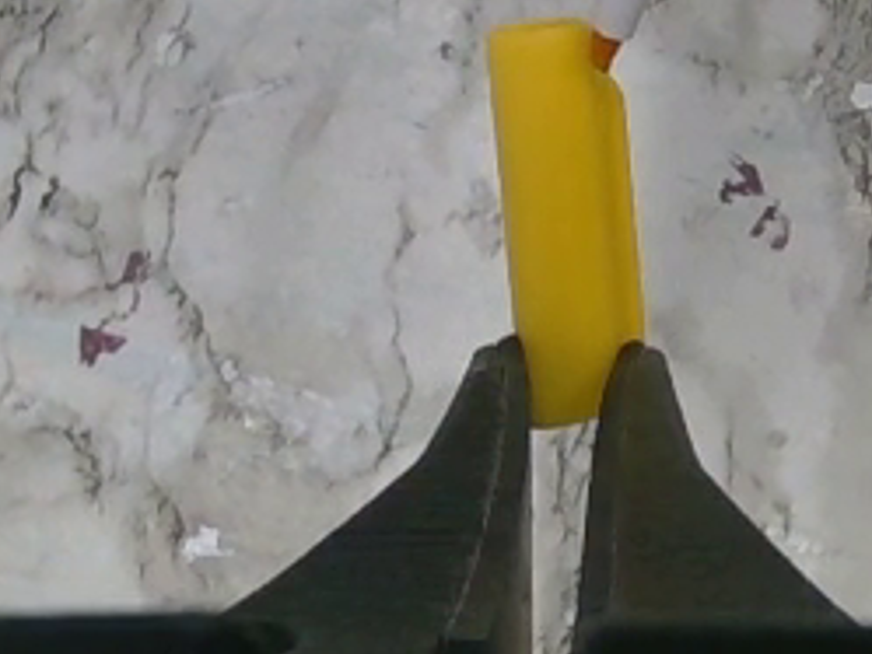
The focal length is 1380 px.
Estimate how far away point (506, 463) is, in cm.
11.0
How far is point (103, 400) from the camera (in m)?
0.28
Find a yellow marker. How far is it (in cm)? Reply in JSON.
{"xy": [555, 106], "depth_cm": 13.6}
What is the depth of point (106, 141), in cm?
27.9
